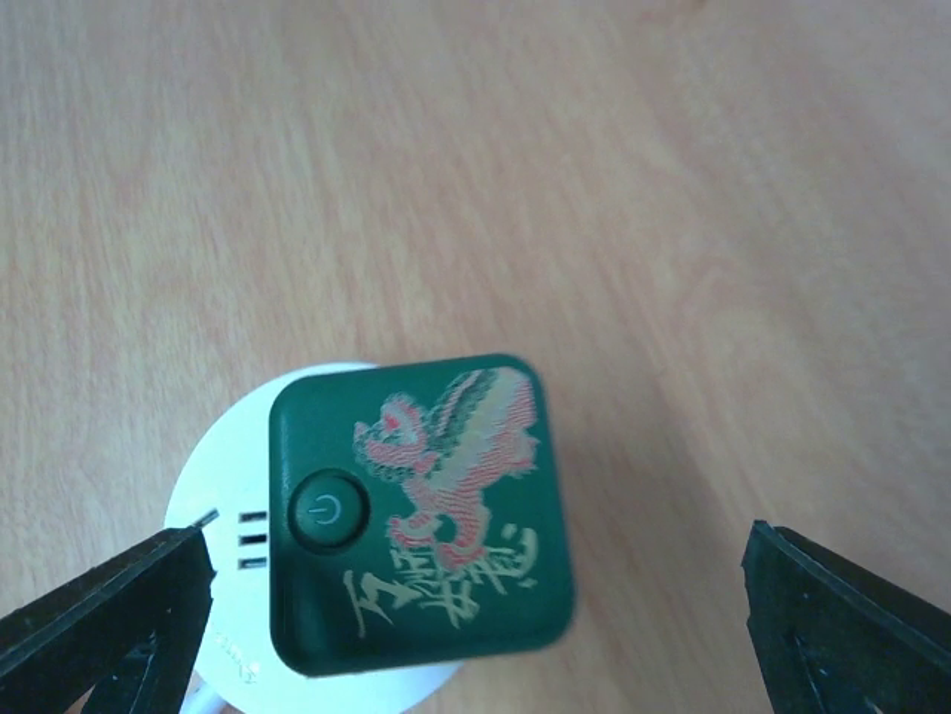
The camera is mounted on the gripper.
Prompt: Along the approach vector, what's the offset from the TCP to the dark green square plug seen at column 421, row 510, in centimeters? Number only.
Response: 1.3

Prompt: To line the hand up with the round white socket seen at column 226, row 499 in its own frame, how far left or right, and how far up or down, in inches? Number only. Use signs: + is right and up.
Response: (-2.9, -1.6)

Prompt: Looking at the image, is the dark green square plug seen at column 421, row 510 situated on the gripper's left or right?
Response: left

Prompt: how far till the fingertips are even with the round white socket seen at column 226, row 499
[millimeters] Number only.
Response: 62

